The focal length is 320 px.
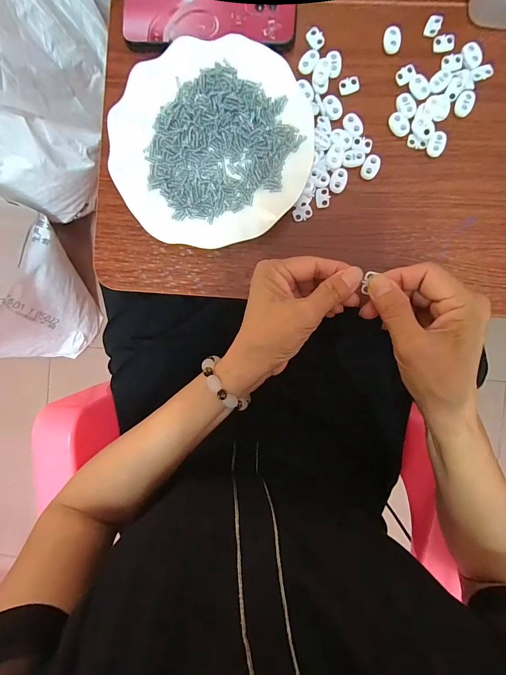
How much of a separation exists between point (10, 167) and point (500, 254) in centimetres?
76.2

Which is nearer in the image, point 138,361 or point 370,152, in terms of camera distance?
point 370,152

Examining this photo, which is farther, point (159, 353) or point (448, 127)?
point (159, 353)

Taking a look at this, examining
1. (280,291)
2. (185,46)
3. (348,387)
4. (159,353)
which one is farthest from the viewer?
(159,353)

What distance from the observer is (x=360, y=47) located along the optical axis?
30.9 cm

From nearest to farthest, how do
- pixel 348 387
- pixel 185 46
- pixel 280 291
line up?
pixel 280 291
pixel 185 46
pixel 348 387

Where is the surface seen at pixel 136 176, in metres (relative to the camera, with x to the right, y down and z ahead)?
(-0.111, -0.153, 0.308)

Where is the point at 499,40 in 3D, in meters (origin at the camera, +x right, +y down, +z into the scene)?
(0.229, -0.275, 0.299)

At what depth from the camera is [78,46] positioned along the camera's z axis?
507mm

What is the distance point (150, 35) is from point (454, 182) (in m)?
0.322

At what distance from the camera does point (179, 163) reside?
31.1cm

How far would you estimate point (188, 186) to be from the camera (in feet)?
1.019

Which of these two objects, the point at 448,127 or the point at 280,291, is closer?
the point at 280,291

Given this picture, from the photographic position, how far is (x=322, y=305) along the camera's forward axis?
0.242 metres

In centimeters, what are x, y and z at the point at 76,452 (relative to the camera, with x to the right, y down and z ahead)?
(-20.3, 13.3, 37.2)

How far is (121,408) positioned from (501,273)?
1.543 ft

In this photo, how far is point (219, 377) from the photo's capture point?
0.846 ft

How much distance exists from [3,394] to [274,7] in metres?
1.941

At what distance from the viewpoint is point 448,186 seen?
307 millimetres

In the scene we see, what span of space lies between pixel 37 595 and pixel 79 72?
2.261 feet

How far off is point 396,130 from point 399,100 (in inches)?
1.09

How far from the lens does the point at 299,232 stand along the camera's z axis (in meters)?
0.320

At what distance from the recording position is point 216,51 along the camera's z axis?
11.65 inches
